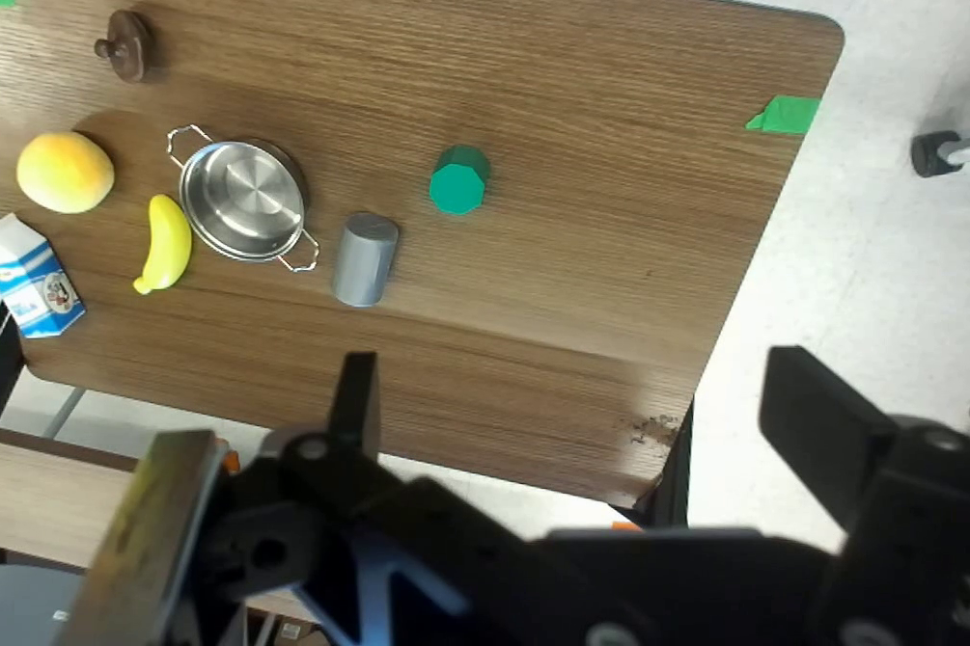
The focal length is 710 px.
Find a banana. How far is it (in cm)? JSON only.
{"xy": [166, 243], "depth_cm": 58.0}
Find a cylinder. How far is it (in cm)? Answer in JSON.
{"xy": [364, 261], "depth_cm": 52.6}
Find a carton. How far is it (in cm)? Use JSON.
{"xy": [34, 279], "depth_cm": 61.0}
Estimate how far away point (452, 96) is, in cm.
50.2
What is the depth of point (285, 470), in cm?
11.0
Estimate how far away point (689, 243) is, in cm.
53.1
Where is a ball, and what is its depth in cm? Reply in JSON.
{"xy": [66, 172], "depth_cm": 54.3}
